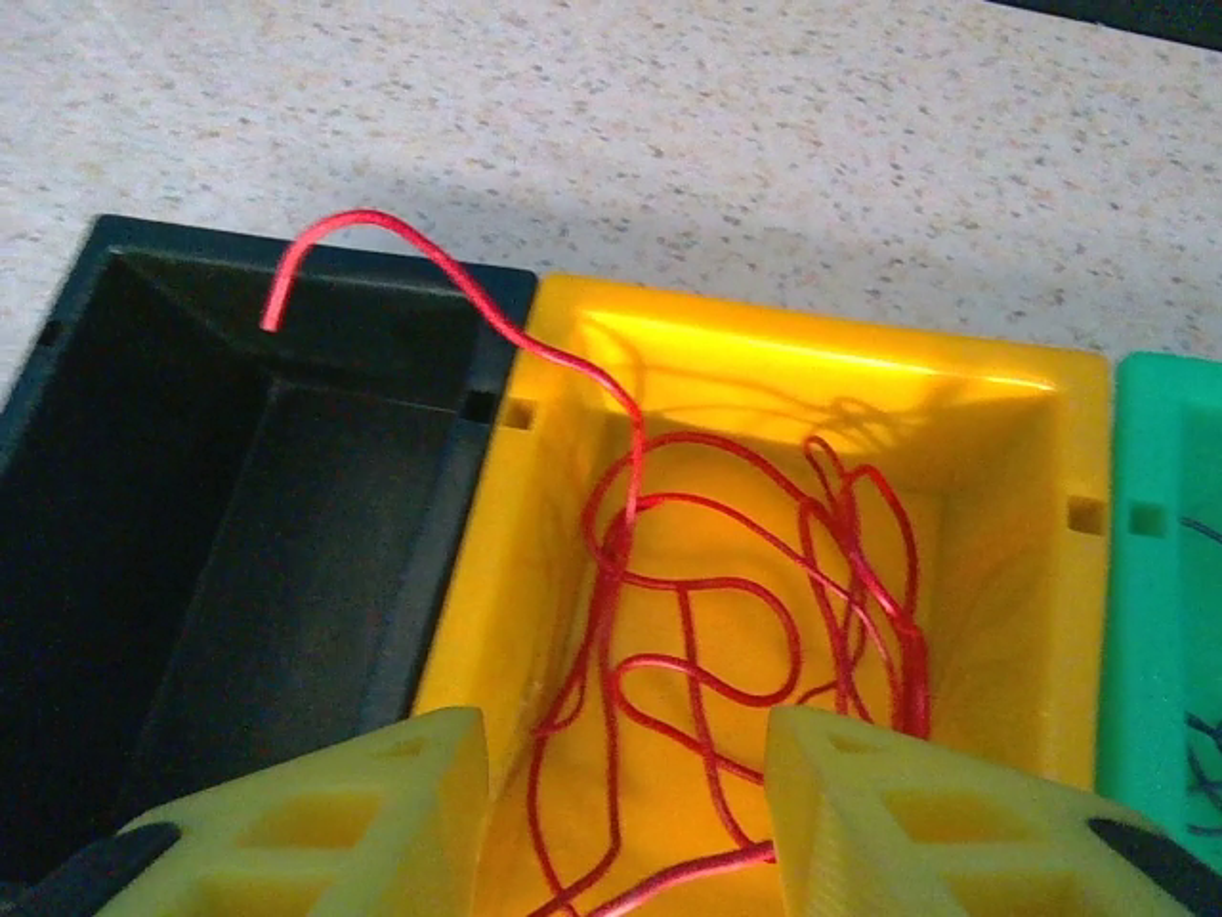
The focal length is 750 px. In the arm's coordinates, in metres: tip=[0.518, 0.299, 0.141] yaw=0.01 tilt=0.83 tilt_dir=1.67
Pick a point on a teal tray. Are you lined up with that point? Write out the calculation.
Teal tray: at (1165, 602)
Spot straight below the gripper: (665, 749)
Error right in the picture ≈ 0.092 m
Error up in the picture ≈ 0.023 m
Picture right, in the arm's axes = (cos(yaw), sin(yaw)) = (cos(0.01), sin(0.01)) = (1.000, 0.010)
Picture up, in the arm's axes = (-sin(yaw), cos(yaw)) = (-0.010, 1.000)
Move = error right * picture right + error up * picture up = 0.092 * (1.000, 0.010) + 0.023 * (-0.010, 1.000) = (0.092, 0.024) m
Goal = tip + move = (0.518, 0.299) + (0.092, 0.024) = (0.610, 0.323) m
Distance to move = sqrt(0.092^2 + 0.024^2) = 0.095 m
Lined up (within 0.02 m)? 0.095 >= 0.02, so no
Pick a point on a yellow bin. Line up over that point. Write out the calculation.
Yellow bin: at (986, 430)
Spot straight below the gripper: (665, 749)
Error right in the picture ≈ 0.077 m
Error up in the picture ≈ 0.067 m
Picture right, in the arm's axes = (cos(yaw), sin(yaw)) = (cos(0.01), sin(0.01)) = (1.000, 0.010)
Picture up, in the arm's axes = (-sin(yaw), cos(yaw)) = (-0.010, 1.000)
Move = error right * picture right + error up * picture up = 0.077 * (1.000, 0.010) + 0.067 * (-0.010, 1.000) = (0.076, 0.068) m
Goal = tip + move = (0.518, 0.299) + (0.076, 0.068) = (0.594, 0.367) m
Distance to move = sqrt(0.076^2 + 0.068^2) = 0.102 m
Already lined up (within 0.02 m)? 0.102 >= 0.02, so no
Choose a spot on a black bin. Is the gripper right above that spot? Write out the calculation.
Black bin: at (235, 501)
Spot straight below the gripper: (665, 749)
Error right in the picture ≈ -0.136 m
Error up in the picture ≈ 0.074 m
Picture right, in the arm's axes = (cos(yaw), sin(yaw)) = (cos(0.01), sin(0.01)) = (1.000, 0.010)
Picture up, in the arm's axes = (-sin(yaw), cos(yaw)) = (-0.010, 1.000)
Move = error right * picture right + error up * picture up = -0.136 * (1.000, 0.010) + 0.074 * (-0.010, 1.000) = (-0.137, 0.073) m
Goal = tip + move = (0.518, 0.299) + (-0.137, 0.073) = (0.381, 0.372) m
Distance to move = sqrt((-0.137)^2 + 0.073^2) = 0.155 m
Lined up (within 0.02 m)? 0.155 >= 0.02, so no
